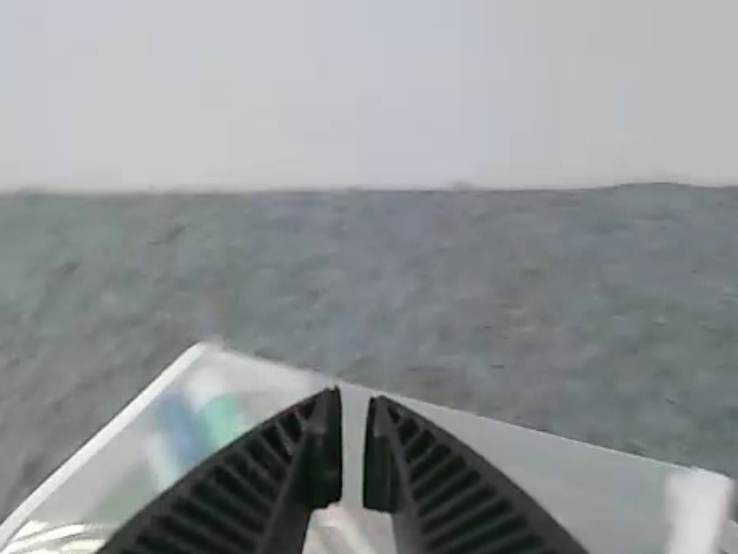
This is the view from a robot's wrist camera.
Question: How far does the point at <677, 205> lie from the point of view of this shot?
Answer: 42.1 centimeters

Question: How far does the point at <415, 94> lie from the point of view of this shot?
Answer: 44.8 centimeters

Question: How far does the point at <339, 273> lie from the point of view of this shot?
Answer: 39.0 centimeters

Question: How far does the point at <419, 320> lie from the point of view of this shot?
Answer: 35.1 centimeters

